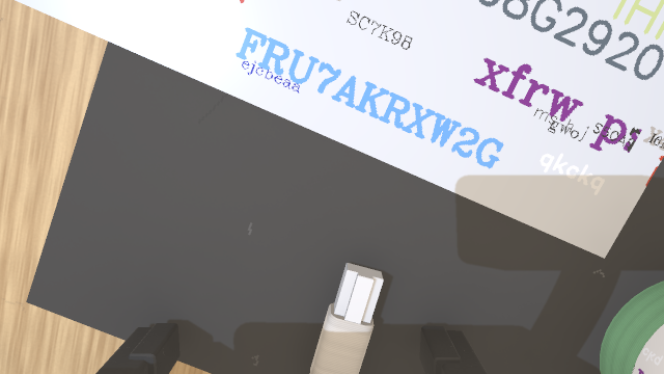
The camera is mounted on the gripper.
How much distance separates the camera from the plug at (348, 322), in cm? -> ~12.8 centimetres.
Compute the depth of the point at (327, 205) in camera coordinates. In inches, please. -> ~5.2 inches.
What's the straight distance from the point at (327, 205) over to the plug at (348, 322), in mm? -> ~36 millimetres.
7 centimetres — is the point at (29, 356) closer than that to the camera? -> No.
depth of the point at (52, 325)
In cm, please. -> ~14.1 centimetres.
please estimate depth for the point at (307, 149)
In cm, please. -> ~13.0 centimetres.
